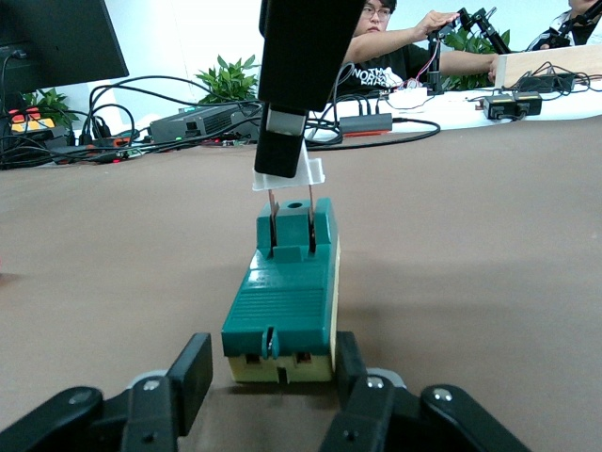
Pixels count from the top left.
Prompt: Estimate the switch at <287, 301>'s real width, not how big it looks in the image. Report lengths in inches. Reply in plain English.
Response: The real width of the switch at <287, 301> is roughly 1.8 inches.

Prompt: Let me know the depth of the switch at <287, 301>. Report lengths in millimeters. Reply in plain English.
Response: The camera sees the switch at <287, 301> at a depth of 159 millimeters.

